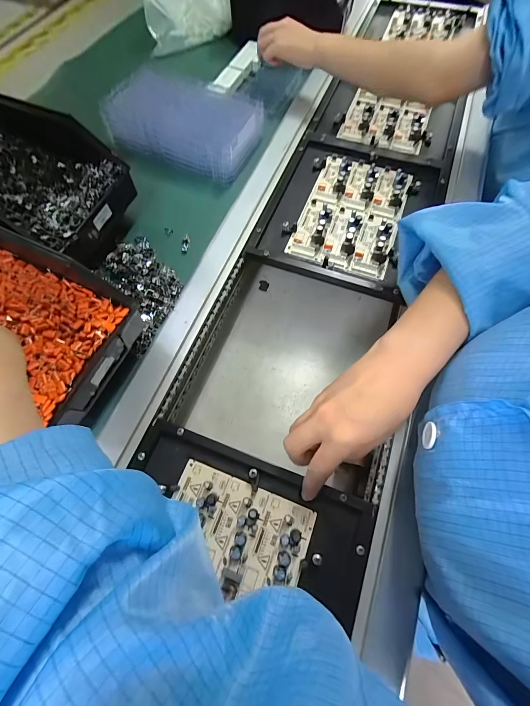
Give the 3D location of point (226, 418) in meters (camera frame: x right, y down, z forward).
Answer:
(-0.055, 0.093, 0.437)

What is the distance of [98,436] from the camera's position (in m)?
0.316

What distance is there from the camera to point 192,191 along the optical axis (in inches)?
18.27

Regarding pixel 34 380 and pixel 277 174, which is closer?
pixel 34 380

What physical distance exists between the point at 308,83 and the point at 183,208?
42.7 cm

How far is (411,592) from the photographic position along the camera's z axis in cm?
27.4

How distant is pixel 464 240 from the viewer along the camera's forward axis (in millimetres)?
271

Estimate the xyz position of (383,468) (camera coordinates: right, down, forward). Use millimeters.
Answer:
(121, 118, 313)

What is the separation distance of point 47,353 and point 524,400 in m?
0.380

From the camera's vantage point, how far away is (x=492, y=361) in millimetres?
211

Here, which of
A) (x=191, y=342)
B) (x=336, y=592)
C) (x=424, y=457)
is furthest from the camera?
(x=191, y=342)

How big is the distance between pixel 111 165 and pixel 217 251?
156mm

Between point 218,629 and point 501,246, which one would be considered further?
point 501,246

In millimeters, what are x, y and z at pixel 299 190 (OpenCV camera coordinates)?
(53, -249, 471)

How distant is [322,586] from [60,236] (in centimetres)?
43.1

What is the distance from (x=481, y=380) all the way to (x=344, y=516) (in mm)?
172

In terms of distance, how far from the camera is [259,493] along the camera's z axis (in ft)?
0.995

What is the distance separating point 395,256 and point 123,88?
463mm

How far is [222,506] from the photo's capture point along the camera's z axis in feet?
0.977

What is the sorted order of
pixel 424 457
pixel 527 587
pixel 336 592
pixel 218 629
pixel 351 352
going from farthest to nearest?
pixel 351 352, pixel 336 592, pixel 424 457, pixel 527 587, pixel 218 629

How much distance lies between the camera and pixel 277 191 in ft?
1.527

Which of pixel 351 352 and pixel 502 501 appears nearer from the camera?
pixel 502 501

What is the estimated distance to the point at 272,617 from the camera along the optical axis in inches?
6.07
